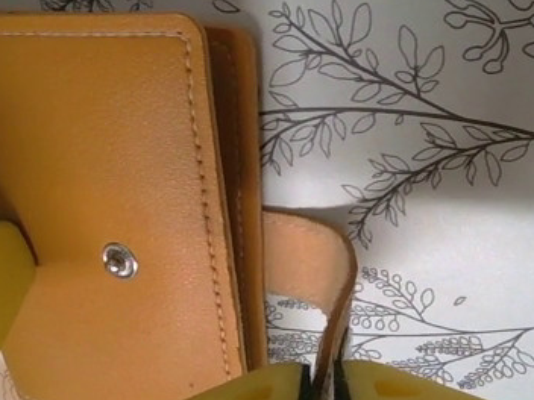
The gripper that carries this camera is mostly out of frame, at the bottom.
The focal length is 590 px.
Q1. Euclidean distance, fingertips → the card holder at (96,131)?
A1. approx. 6.5 cm

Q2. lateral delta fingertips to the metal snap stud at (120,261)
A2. left 4.3 cm

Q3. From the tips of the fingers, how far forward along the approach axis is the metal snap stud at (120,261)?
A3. approx. 3.8 cm

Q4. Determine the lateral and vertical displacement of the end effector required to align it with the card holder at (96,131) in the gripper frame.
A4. left 4.4 cm and up 2.8 cm

